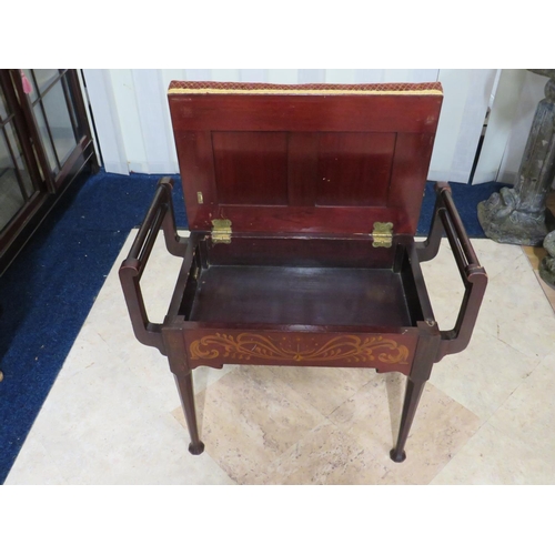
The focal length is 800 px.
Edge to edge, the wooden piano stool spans 0.71 metres.
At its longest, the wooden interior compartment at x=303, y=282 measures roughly 0.50 metres.
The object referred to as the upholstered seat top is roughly 0.53 metres long.
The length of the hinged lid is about 0.52 metres.
